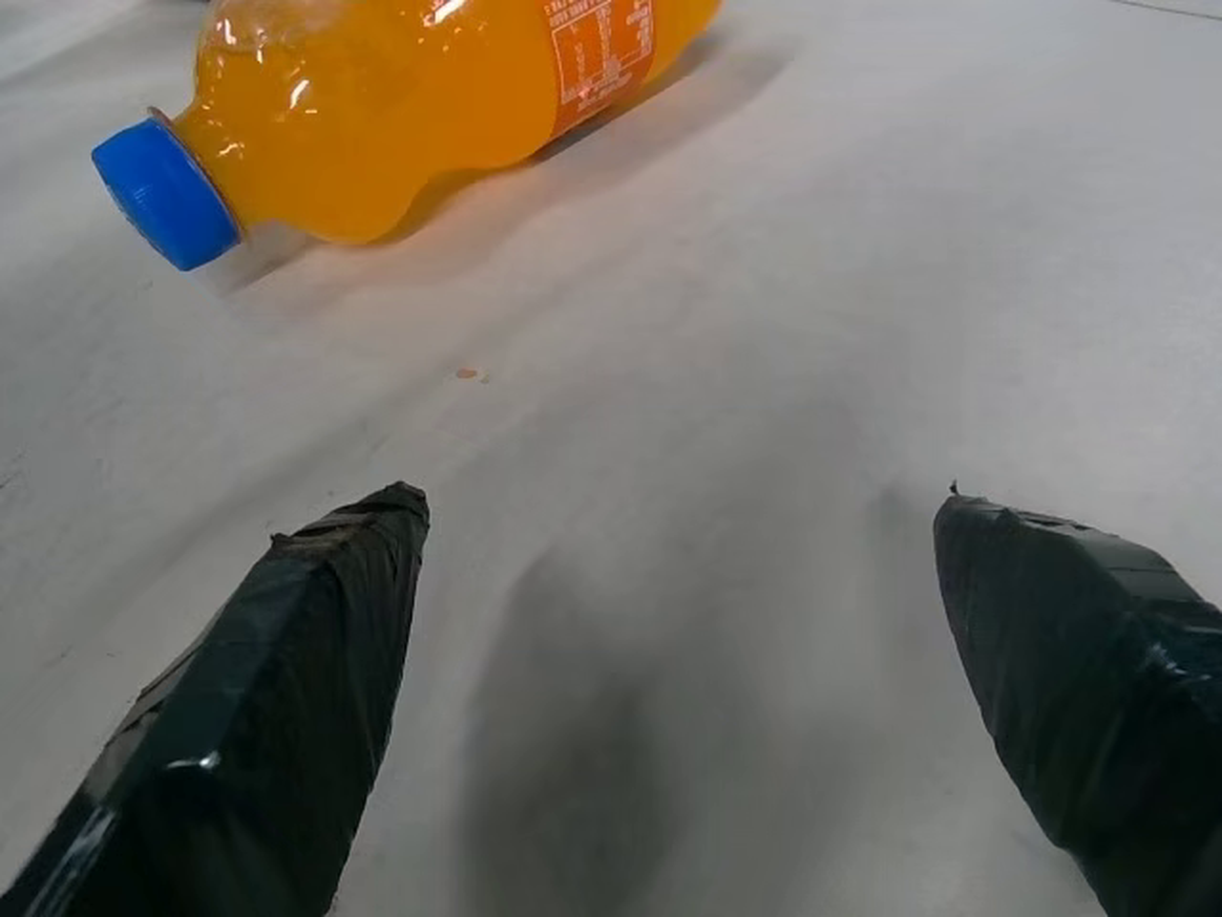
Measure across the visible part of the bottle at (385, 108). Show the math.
Real span ≈ 13.6 cm
Edges: (95, 151), (669, 67)
Span in the image = √((669 - 95)² + (151 - 67)²) = 580 px
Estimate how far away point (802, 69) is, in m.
0.209
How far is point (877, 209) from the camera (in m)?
0.167
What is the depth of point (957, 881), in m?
0.086
